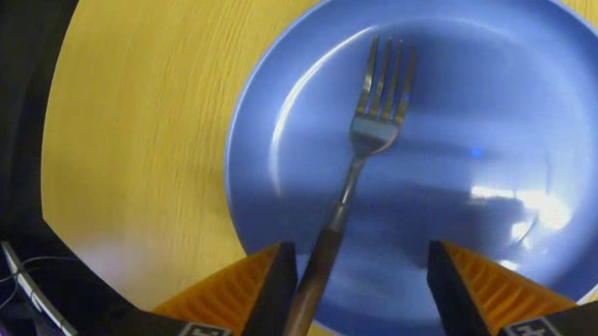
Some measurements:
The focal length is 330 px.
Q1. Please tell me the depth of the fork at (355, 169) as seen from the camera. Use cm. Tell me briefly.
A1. Roughly 16.4 centimetres from the viewpoint.

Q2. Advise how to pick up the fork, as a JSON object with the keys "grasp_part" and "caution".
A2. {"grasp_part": "brown handle", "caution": "keep the pointed tines from scratching the plate"}

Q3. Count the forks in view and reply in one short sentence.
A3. There is one fork in view.

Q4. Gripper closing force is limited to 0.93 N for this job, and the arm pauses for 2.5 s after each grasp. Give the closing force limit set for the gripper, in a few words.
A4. 0.93 N

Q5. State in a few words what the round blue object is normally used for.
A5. Serving or holding food

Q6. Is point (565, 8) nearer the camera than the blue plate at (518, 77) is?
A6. Yep

